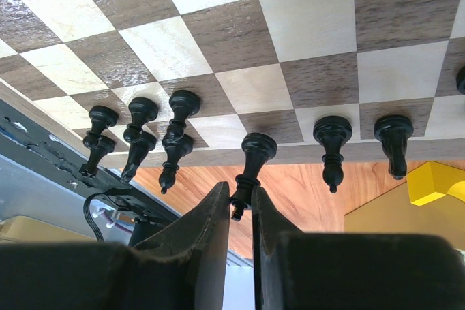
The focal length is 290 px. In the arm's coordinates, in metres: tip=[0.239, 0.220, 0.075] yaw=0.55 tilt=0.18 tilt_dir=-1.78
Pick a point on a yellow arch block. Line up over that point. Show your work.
Yellow arch block: pixel (436, 180)
Going straight down, the gripper lands at: (245, 160)
Gap right in the image ≈ 0.128 m
Gap up in the image ≈ -0.044 m
Image right, in the arm's axes = (cos(yaw), sin(yaw)) = (cos(0.55), sin(0.55)) = (0.853, 0.523)
Image up, in the arm's axes = (-sin(yaw), cos(yaw)) = (-0.523, 0.853)
Move = gap right × image right + gap up × image up = 0.128 × (0.853, 0.523) + (-0.044) × (-0.523, 0.853) = (0.132, 0.029) m
New position = tip + move = (0.239, 0.220) + (0.132, 0.029) = (0.371, 0.249) m
Distance to move = √(0.132² + 0.029²) = 0.135 m
Lined up before moving (within 0.02 m)? 0.135 ≥ 0.02, so no
